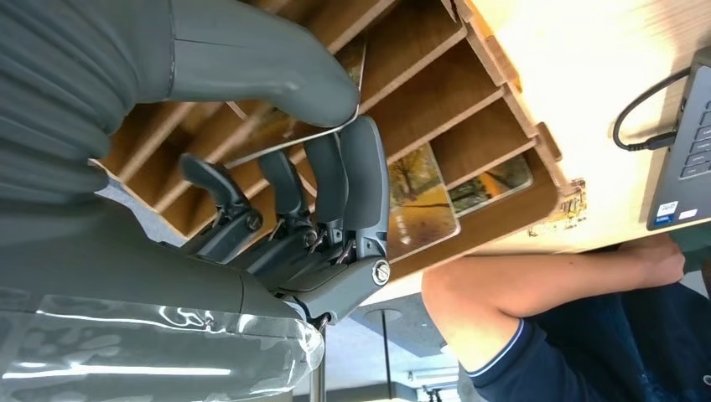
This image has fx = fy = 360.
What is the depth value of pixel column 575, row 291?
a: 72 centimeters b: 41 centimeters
b: 41 centimeters
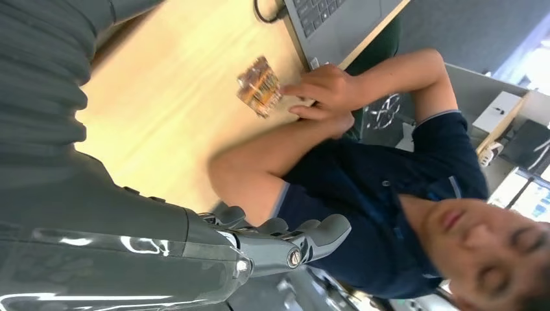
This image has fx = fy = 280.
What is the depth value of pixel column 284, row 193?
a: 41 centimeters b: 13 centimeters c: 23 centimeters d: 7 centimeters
a: 41 centimeters
